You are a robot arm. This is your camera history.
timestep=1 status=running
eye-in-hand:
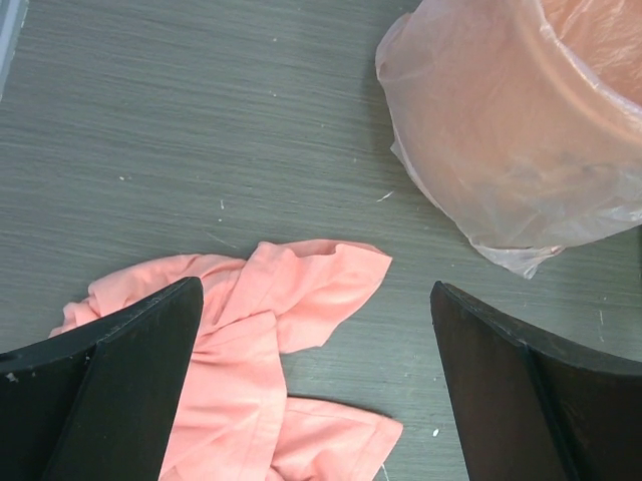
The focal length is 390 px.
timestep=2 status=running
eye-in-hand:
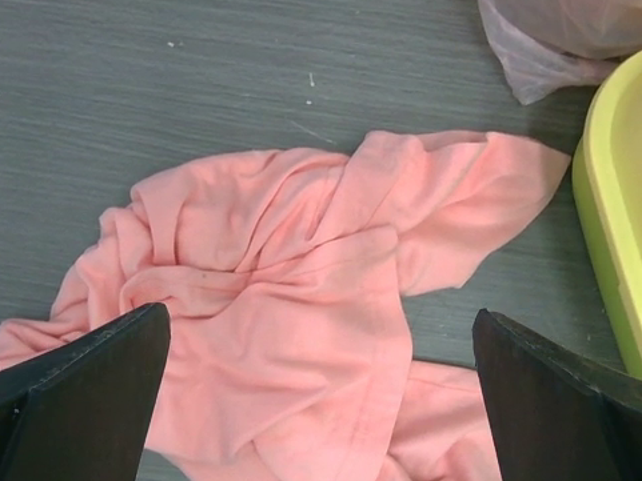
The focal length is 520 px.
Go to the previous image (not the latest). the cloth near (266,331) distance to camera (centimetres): 37.6
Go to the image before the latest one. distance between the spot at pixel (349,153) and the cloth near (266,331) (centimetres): 22.6
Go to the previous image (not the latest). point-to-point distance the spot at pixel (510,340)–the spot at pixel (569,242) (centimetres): 33.9
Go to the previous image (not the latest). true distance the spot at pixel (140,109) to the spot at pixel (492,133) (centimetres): 36.3
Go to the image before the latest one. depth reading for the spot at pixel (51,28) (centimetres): 43.0
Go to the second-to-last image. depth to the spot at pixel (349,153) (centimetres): 46.4
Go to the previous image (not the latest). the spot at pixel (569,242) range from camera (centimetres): 36.8
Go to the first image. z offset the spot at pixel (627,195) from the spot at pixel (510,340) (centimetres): 20.2
